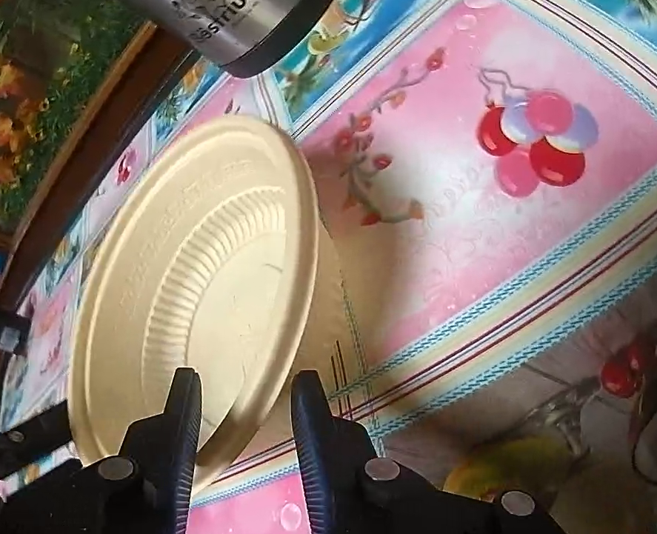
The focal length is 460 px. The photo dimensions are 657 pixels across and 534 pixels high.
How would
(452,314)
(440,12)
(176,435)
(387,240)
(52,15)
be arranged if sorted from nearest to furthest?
(176,435) → (452,314) → (387,240) → (440,12) → (52,15)

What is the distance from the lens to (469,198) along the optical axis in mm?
148

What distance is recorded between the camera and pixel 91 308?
7.63 inches

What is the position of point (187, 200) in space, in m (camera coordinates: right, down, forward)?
(-0.061, -0.030, 0.194)

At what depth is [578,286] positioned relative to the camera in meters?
0.11

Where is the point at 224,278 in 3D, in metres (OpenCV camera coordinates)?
(-0.047, 0.005, 0.202)

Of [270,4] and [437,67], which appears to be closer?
[437,67]

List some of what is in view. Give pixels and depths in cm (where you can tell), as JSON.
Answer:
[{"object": "cream paper plate", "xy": [203, 273], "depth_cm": 20.7}, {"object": "paper bowl", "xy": [332, 303]}]

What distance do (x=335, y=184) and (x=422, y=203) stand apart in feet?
0.16

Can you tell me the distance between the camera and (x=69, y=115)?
3.477ft

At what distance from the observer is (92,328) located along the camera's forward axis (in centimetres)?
19.1

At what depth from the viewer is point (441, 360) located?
0.435ft

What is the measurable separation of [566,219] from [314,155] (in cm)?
12.9

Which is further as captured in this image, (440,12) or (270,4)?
(270,4)

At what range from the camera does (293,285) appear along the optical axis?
11.6cm

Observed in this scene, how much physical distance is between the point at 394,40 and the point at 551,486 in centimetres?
20.2

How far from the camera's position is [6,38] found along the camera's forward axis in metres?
0.84

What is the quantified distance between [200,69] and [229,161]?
279mm
